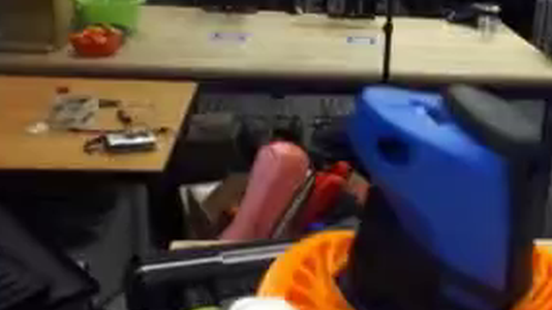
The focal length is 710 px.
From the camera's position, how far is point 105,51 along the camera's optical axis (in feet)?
8.948

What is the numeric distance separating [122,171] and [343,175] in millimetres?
566

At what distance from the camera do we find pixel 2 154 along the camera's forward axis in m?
1.759

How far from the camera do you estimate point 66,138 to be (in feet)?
6.051

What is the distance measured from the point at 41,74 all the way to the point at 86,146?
926 millimetres

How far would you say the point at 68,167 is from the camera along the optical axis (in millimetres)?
1679

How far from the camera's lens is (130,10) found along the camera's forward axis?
3010 mm

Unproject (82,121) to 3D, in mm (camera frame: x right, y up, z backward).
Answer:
(-480, 84, -1946)

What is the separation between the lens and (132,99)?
2129mm

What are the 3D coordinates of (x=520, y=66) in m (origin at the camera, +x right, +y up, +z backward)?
(0.946, 0.350, -2.668)

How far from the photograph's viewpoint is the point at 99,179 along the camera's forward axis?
168.5 centimetres

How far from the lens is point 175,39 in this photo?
2975 mm

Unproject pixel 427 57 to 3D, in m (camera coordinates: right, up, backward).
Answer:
(0.604, 0.396, -2.812)

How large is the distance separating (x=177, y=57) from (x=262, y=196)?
1610mm

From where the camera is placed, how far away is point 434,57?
2.816 meters
